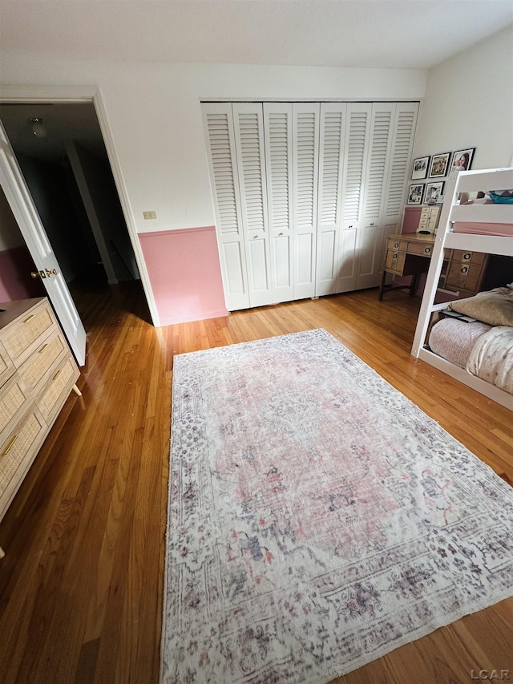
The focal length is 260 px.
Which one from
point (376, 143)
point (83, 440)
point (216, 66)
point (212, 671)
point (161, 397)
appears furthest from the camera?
point (376, 143)

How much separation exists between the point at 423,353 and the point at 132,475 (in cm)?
224

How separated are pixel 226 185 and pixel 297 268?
4.08 feet

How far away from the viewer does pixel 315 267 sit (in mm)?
3418

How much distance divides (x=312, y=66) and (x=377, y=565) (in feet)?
12.5

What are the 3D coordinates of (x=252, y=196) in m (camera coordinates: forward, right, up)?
(2.88, -0.05, 1.58)

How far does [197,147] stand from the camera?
2.53m

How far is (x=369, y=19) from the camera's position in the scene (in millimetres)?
1890

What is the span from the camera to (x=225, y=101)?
248 cm

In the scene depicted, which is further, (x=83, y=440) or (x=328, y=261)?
(x=328, y=261)

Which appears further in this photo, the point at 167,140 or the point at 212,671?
the point at 167,140

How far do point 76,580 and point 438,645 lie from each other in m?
1.26

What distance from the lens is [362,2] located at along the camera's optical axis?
1.71 meters

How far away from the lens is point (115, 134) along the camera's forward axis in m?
2.33

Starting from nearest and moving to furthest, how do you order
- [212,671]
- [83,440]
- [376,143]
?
[212,671] < [83,440] < [376,143]

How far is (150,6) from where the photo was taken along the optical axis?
1609 millimetres

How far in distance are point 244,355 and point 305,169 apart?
219cm

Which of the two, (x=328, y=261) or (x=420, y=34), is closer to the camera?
(x=420, y=34)

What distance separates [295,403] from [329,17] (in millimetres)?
2696

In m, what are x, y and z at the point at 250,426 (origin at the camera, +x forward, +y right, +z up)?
(1.63, -0.04, -0.53)

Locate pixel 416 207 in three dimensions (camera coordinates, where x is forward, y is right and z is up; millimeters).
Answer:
(3203, 1943, 1636)

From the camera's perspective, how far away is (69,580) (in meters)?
1.01

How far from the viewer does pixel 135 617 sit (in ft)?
2.97
